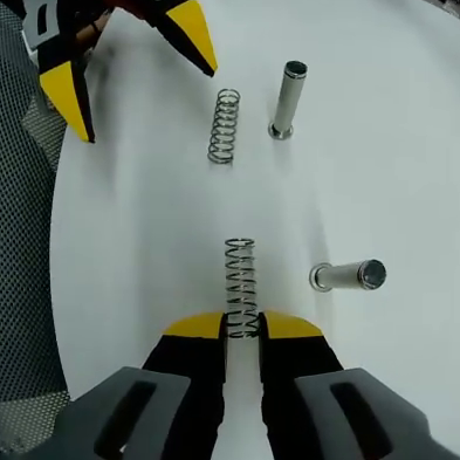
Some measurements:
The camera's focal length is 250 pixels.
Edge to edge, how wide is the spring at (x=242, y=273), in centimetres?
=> Maybe 1.6 centimetres.
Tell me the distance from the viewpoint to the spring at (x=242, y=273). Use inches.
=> Estimated at 5.3 inches.
